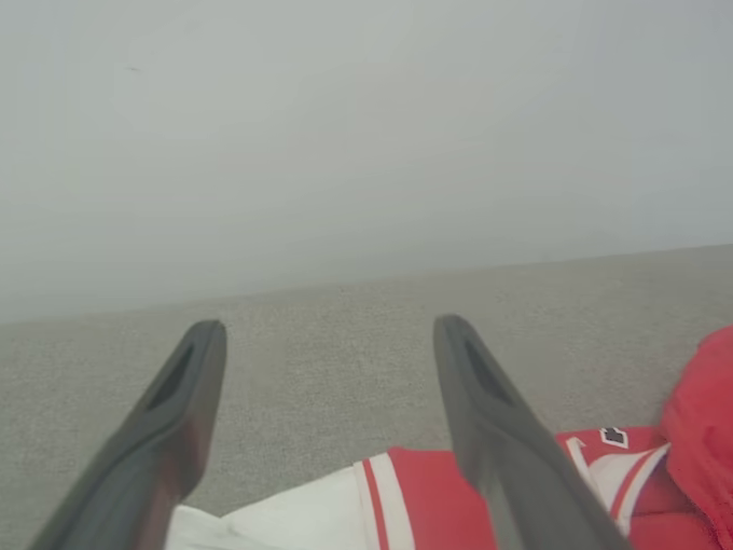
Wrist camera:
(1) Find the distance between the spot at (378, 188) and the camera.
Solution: 629 millimetres
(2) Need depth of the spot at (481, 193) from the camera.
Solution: 667 millimetres
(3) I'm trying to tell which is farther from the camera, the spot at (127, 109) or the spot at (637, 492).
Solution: the spot at (127, 109)
